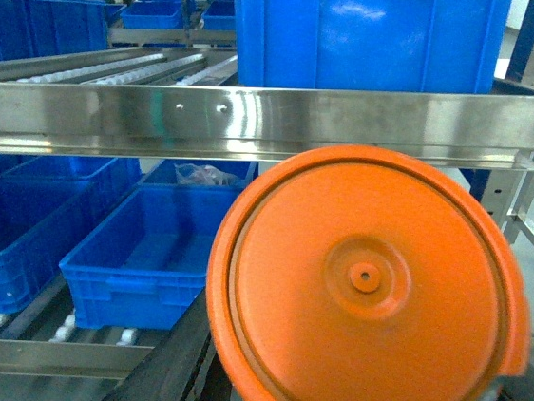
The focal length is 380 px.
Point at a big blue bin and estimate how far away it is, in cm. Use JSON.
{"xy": [367, 22], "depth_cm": 44.8}
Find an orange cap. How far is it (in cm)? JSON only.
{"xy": [367, 277], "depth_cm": 6.5}
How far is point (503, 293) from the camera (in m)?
0.065
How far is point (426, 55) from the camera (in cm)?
45.5
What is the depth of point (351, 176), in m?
0.067
